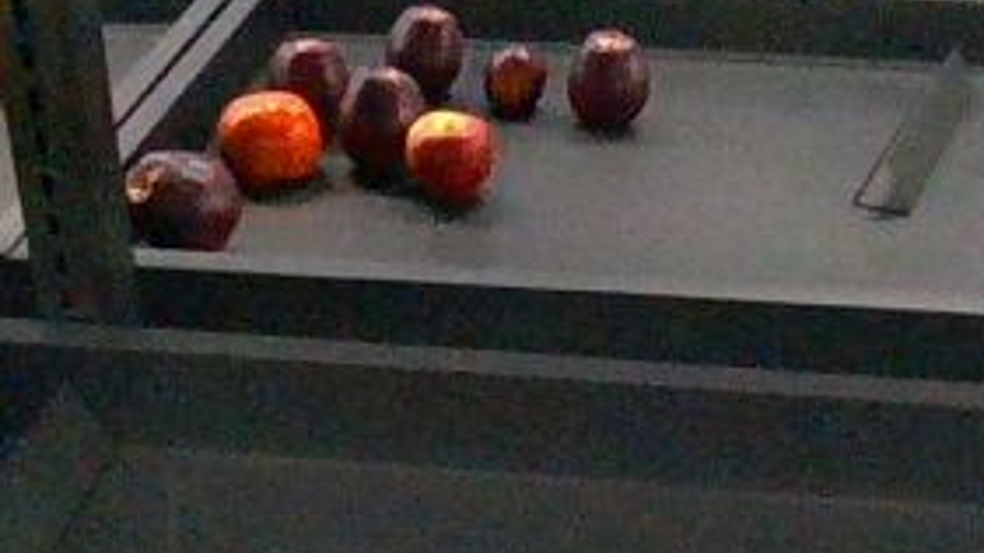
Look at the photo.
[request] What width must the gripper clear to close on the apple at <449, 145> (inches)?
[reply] roughly 3 inches
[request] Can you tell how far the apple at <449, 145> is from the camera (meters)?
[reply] Its depth is about 1.13 meters.
